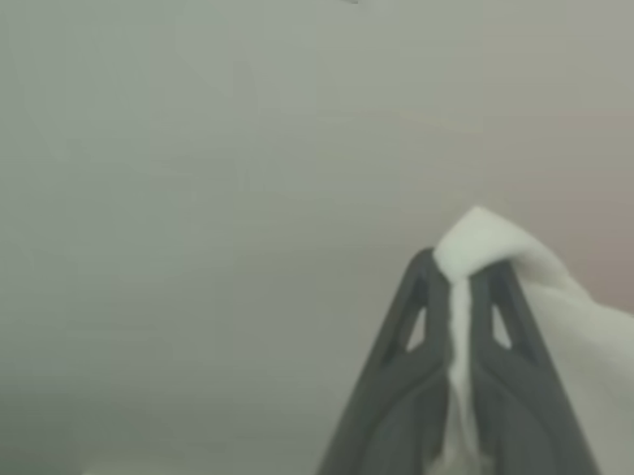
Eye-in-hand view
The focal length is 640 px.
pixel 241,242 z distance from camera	0.336 m
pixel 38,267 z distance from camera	0.354 m
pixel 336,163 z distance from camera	0.300 m
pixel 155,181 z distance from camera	0.331 m
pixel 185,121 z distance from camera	0.308 m
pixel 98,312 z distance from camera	0.364 m
